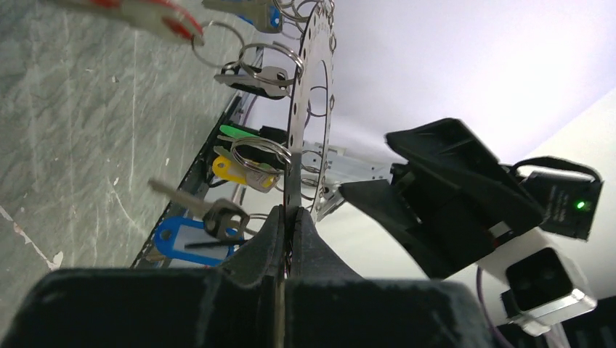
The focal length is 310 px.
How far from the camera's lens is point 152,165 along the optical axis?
0.352 m

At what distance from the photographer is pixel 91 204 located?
25.8 cm

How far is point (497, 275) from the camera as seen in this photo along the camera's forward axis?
0.844 ft

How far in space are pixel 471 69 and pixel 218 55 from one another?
0.583 metres

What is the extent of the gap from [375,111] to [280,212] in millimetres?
775

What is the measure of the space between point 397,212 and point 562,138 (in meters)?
0.811

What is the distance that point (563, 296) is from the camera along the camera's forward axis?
0.211m

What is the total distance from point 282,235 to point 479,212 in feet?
0.632

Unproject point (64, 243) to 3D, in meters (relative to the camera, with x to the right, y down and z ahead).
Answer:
(-0.186, 0.052, 0.238)

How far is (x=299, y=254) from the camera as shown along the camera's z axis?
89mm

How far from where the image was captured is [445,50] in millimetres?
706

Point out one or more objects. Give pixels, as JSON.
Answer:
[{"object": "red tag", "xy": [174, 25]}, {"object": "blue tag", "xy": [181, 235]}]

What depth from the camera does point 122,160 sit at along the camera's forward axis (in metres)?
0.286

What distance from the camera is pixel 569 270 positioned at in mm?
223

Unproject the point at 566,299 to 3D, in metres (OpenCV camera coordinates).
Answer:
(0.176, 0.084, 0.210)

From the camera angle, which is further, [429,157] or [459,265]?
[459,265]

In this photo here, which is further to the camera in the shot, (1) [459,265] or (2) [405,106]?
(2) [405,106]

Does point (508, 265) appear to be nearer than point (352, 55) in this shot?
Yes
